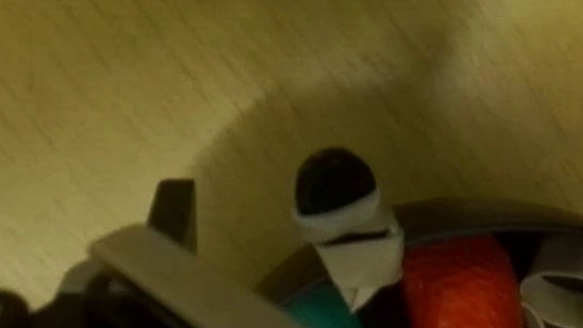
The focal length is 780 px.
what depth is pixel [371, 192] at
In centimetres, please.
around 15.1 cm
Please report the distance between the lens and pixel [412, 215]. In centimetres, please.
around 22.5 cm
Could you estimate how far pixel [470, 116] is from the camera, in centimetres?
around 24.0 cm
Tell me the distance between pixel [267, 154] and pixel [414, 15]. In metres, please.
around 0.060 m
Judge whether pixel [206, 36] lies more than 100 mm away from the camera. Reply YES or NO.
YES
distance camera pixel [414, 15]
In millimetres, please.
around 228 mm
